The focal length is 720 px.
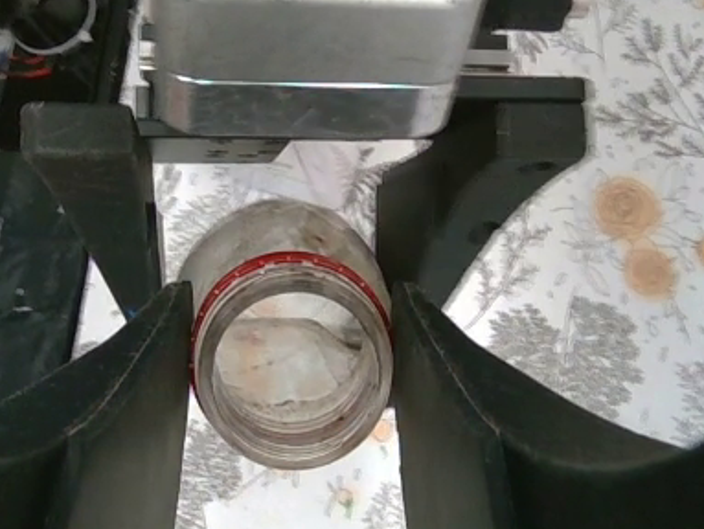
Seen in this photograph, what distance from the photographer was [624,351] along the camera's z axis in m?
0.430

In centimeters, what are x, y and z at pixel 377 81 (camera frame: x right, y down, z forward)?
(0.3, -2.4, 9.3)

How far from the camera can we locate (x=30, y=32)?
0.461 m

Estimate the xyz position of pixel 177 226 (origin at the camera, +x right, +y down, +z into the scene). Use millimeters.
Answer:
(-114, -25, 466)

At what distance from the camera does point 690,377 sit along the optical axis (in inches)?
16.70

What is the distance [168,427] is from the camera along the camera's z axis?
0.374 feet

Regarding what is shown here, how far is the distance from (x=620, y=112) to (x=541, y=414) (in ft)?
1.379

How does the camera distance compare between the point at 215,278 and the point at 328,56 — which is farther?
the point at 215,278

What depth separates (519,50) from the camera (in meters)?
0.477

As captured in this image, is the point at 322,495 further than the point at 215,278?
Yes

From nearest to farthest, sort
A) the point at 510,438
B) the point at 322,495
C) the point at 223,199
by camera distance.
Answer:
the point at 510,438
the point at 322,495
the point at 223,199

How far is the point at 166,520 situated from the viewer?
0.115m

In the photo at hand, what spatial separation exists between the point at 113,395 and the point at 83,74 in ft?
1.519

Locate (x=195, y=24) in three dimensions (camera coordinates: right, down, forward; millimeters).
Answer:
(-18, -28, 82)

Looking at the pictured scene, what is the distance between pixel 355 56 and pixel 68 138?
0.229 feet

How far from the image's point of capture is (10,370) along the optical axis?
45.5 cm

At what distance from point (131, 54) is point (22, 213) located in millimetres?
136

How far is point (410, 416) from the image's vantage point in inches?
4.91

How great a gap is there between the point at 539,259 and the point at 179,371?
0.351 metres

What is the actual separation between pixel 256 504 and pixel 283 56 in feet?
1.242

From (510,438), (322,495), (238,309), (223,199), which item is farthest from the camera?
(223,199)

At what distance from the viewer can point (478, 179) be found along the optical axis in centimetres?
16.7

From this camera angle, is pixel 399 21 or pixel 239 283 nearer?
pixel 399 21
